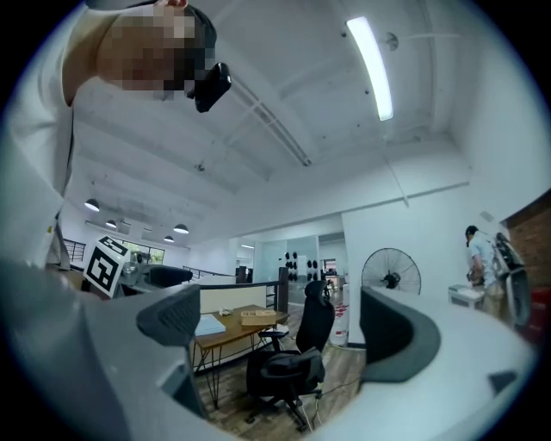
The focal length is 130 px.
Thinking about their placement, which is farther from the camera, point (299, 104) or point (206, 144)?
point (206, 144)

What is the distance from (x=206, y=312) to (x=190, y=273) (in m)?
1.369

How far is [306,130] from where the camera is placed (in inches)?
81.19

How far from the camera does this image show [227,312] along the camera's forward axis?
1185mm

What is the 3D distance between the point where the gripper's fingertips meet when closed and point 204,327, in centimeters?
113.8

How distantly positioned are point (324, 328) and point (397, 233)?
5.673 ft

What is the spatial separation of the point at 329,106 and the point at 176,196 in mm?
5192

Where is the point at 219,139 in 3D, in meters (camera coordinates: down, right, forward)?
(-1.731, -1.189, 2.320)

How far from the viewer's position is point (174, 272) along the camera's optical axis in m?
0.224

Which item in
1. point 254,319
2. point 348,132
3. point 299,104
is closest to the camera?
point 254,319

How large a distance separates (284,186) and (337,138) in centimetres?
155.8

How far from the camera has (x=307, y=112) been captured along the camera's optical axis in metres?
1.734

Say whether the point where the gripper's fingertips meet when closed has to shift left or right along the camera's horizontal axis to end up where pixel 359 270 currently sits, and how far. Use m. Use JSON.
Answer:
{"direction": "right", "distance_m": 1.262}

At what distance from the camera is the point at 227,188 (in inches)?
155.06

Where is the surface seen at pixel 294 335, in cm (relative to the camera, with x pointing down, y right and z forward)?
(212.7, 32.2, 195.0)

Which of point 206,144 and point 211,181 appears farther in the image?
point 211,181

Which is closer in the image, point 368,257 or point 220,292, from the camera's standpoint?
point 220,292

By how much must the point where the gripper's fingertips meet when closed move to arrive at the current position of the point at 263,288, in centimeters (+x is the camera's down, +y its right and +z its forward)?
(100.0, -19.7, 180.8)

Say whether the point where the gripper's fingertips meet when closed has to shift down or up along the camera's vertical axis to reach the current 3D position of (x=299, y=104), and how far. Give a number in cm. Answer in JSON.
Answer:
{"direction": "up", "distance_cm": 189.9}

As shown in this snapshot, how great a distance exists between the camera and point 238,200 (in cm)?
415.2

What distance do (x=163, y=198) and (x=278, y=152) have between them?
461.7 cm

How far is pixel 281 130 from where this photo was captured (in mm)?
1947

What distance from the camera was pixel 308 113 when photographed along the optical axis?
175.0 centimetres

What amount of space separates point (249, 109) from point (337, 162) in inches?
74.30

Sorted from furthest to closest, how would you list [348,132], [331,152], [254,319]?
[331,152] → [348,132] → [254,319]

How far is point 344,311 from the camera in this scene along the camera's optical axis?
1853 mm

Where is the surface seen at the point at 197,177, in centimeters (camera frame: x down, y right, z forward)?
(-123.5, -218.7, 315.4)
